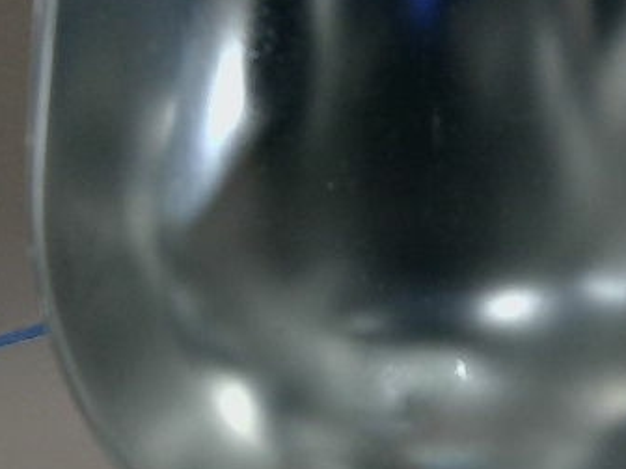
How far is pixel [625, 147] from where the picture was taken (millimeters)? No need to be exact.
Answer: The camera sees pixel [625, 147] at a depth of 103 mm.
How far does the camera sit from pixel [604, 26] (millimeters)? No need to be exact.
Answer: Pixel [604, 26] is at a depth of 108 mm.
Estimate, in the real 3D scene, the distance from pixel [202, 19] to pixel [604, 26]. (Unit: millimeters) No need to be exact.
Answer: Straight-line distance, pixel [202, 19] to pixel [604, 26]: 50 mm.
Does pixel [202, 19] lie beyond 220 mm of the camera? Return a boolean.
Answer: False
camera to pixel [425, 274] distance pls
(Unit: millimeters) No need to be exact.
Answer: Pixel [425, 274] appears at a camera distance of 97 mm.
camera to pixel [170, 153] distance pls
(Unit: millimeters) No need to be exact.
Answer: Measured from the camera, pixel [170, 153] is 108 mm away.
